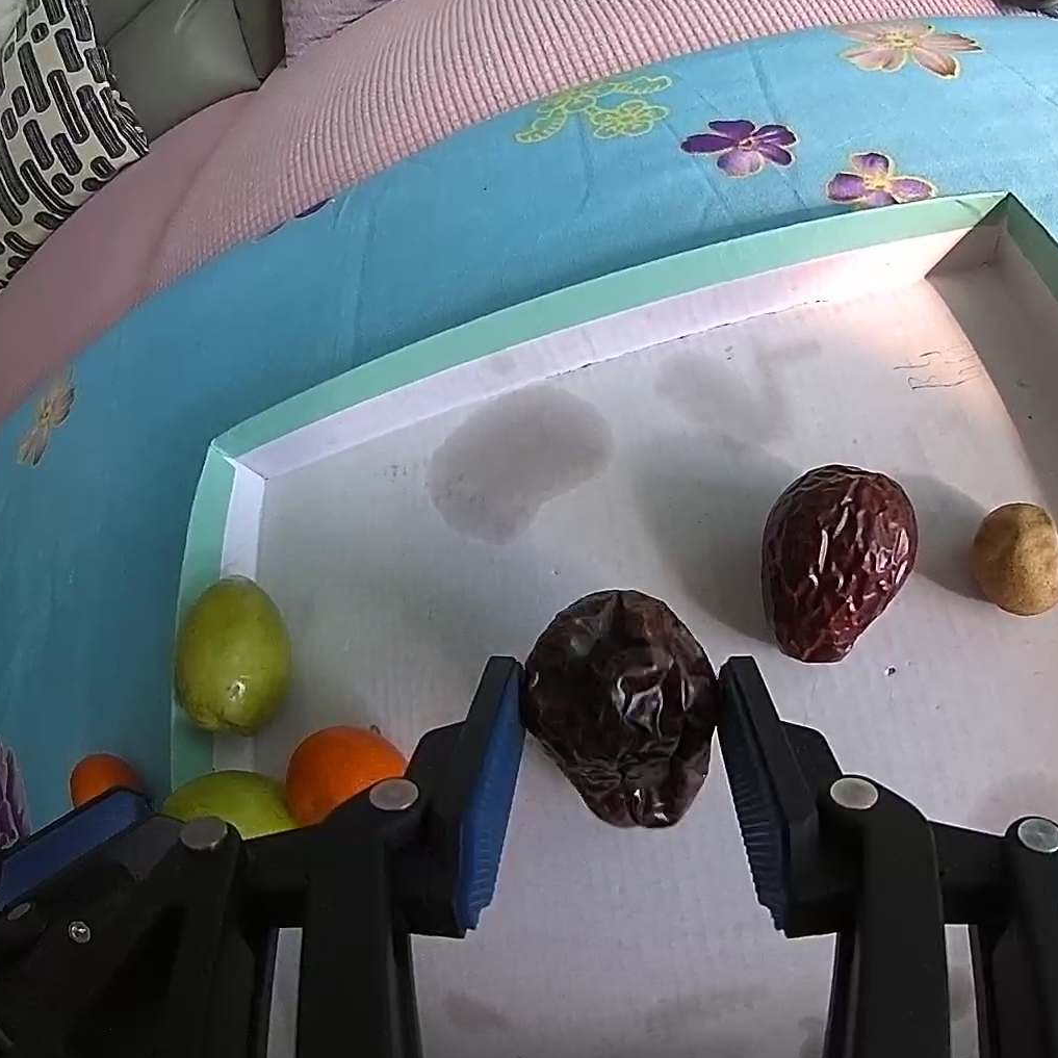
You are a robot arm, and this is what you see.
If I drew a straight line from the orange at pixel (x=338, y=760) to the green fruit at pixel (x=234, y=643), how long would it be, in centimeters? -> 5 cm
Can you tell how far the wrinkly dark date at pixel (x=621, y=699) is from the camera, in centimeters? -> 10 cm
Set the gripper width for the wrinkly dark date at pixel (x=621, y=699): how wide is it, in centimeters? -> 3 cm
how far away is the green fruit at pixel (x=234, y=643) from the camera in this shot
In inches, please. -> 6 in
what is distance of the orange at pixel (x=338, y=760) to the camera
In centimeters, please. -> 14 cm
